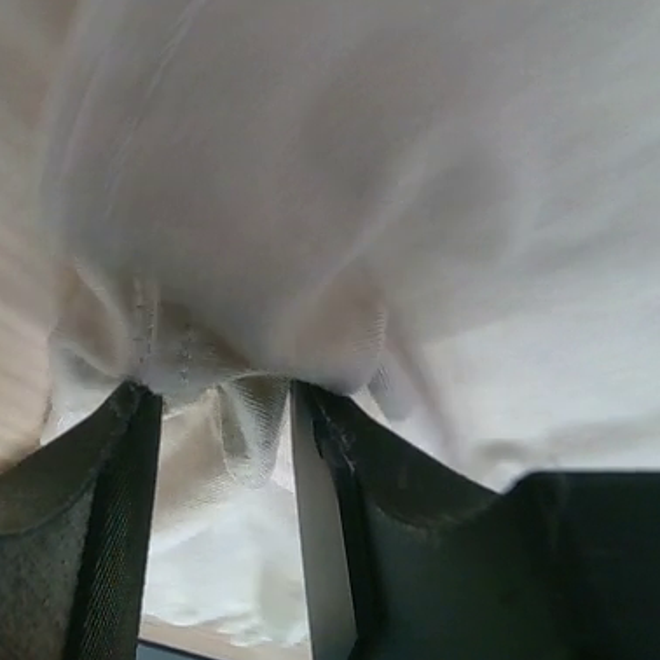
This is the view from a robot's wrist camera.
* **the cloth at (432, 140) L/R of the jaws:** right
